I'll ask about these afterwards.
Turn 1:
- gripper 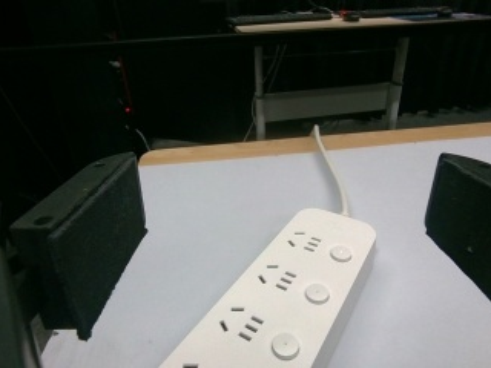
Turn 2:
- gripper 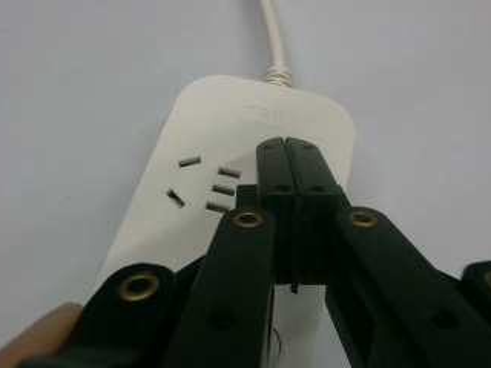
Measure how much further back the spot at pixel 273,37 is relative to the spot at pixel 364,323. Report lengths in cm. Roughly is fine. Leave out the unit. 10
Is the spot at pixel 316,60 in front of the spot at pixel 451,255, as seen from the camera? No.
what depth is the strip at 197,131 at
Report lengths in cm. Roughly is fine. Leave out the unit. 12
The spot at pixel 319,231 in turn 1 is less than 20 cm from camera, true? No.
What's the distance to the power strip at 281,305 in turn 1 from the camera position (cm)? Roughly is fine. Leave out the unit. 20
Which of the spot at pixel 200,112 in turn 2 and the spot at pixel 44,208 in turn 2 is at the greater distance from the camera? spot at pixel 44,208 in turn 2
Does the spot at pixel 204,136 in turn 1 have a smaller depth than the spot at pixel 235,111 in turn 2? No.
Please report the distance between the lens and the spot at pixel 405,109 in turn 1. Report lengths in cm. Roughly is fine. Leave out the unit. 266
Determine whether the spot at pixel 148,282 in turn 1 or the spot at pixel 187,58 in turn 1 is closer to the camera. spot at pixel 148,282 in turn 1
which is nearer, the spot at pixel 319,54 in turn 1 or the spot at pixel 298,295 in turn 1 spot at pixel 298,295 in turn 1
